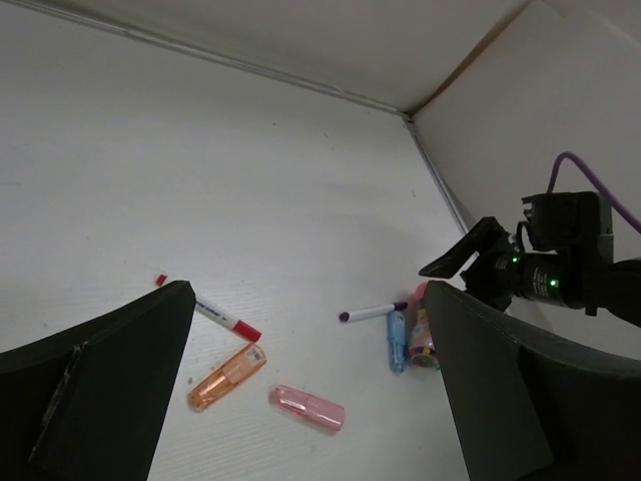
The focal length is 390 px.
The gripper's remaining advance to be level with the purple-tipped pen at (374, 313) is 7.2 inches.
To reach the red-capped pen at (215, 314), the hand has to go left.
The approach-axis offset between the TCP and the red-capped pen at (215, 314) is 4.8 inches.
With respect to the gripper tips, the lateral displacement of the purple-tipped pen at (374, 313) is 3.0 inches to the right.
